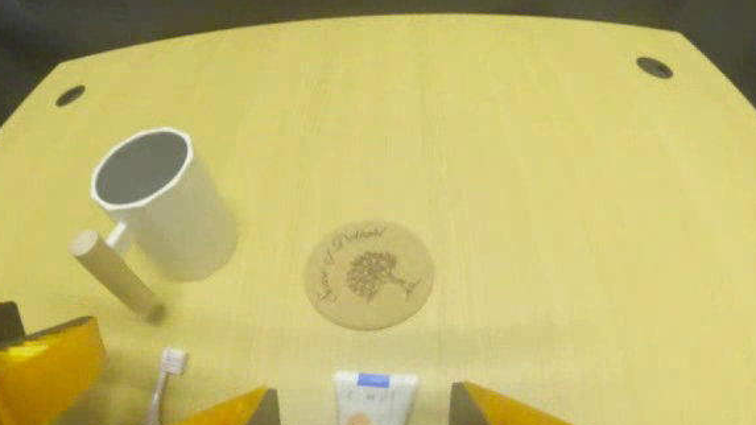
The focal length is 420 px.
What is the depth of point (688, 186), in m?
0.32
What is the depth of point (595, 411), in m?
0.21
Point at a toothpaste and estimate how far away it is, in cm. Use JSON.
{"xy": [371, 395], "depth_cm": 20.5}
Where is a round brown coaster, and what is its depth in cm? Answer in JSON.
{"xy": [371, 263], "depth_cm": 30.6}
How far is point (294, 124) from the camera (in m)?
0.44
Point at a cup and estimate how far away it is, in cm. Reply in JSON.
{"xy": [184, 223], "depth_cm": 25.8}
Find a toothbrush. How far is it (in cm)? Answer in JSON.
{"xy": [172, 362], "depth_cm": 24.5}
